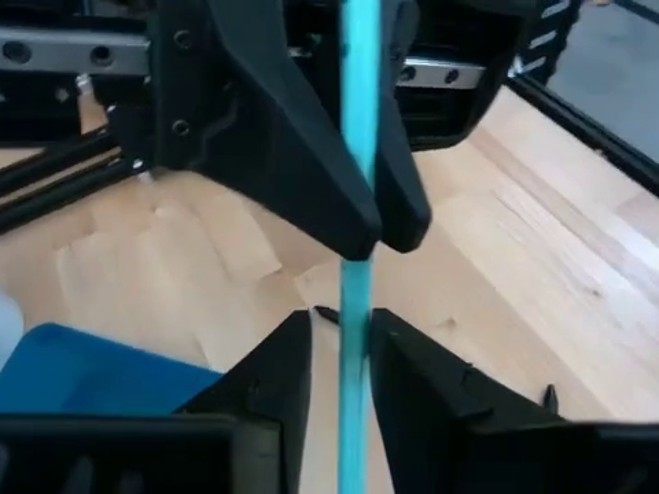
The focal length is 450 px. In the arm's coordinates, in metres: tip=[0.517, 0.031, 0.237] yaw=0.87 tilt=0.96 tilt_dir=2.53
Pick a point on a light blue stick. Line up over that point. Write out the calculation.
Light blue stick: at (361, 28)
Spot straight below the gripper: (341, 328)
Error right in the image ~ 0.011 m
Error up in the image ~ 0.043 m
Image right, in the arm's axes = (cos(yaw), sin(yaw)) = (cos(0.87), sin(0.87)) = (0.645, 0.764)
Image up, in the arm's axes = (-sin(yaw), cos(yaw)) = (-0.764, 0.645)
Move = error right * image right + error up * image up = 0.011 * (0.645, 0.764) + 0.043 * (-0.764, 0.645) = (-0.026, 0.036) m
Target = tip + move = (0.517, 0.031) + (-0.026, 0.036) = (0.491, 0.067) m
Distance to move = sqrt((-0.026)**2 + 0.036**2) = 0.044 m
Lined up already (within 0.02 m)? 0.044 >= 0.02, so no
